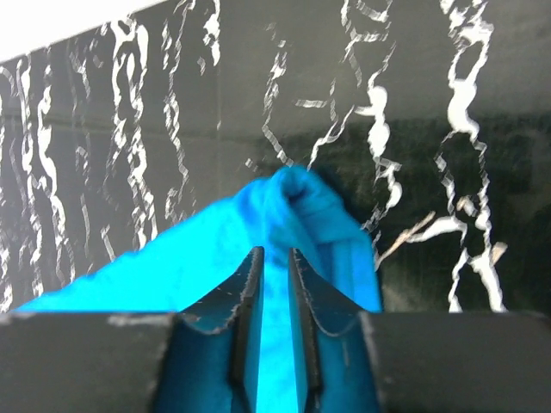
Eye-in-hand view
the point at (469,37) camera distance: 12.6 centimetres
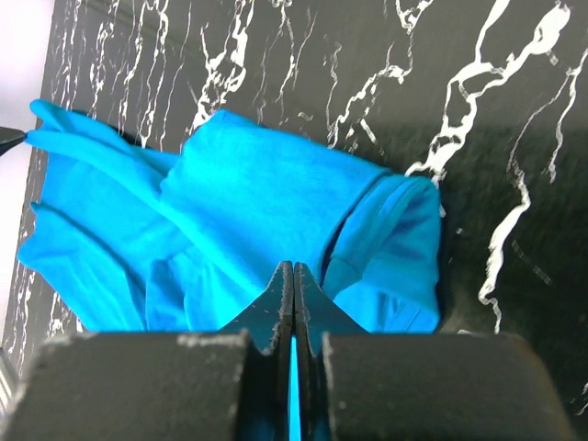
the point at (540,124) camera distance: 16.5 centimetres
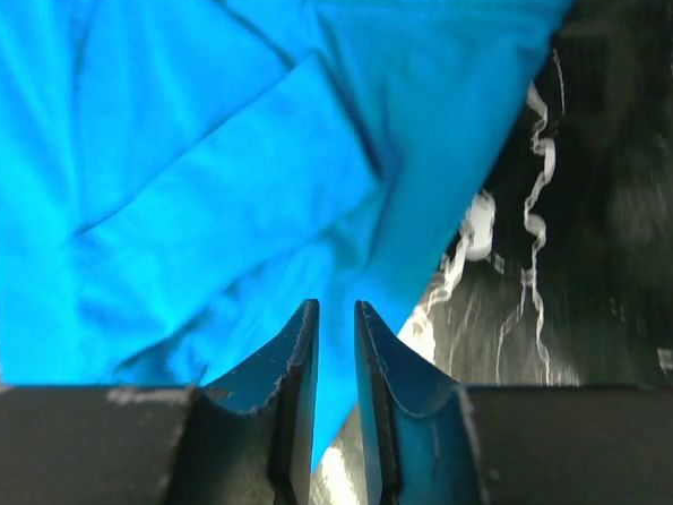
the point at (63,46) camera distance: 18.7 centimetres
